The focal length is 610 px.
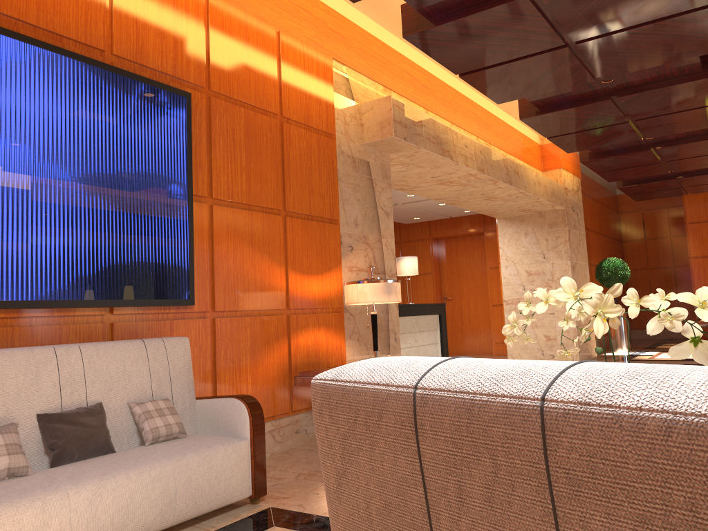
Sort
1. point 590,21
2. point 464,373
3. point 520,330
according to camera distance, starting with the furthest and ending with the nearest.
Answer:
point 590,21 > point 520,330 > point 464,373

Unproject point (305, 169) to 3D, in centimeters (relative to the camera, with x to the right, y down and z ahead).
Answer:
(-42, -61, 528)

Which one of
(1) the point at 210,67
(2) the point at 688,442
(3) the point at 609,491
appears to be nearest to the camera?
(2) the point at 688,442

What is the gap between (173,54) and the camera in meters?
4.19

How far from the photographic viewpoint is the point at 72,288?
334 centimetres

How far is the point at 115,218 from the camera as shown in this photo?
3.61 metres

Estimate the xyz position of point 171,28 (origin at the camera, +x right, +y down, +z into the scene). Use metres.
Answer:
(-1.25, -1.45, 4.20)

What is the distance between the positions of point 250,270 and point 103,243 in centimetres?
127

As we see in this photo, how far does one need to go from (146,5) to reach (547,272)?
893 cm

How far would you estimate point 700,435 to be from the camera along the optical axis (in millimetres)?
381

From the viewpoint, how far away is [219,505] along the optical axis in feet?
10.3

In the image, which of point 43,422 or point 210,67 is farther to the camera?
point 210,67

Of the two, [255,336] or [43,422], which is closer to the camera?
[43,422]

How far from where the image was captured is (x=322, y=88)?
563cm

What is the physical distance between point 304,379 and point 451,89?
5.02m

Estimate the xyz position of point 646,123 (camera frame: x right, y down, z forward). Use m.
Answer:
(3.76, -1.51, 7.89)

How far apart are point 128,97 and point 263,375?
7.14ft

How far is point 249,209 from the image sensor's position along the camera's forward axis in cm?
468

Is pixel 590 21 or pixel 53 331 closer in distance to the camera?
pixel 53 331

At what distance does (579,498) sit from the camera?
450mm

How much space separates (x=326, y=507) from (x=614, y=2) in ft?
13.5

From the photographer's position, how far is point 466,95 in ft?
28.5

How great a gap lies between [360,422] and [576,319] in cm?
142
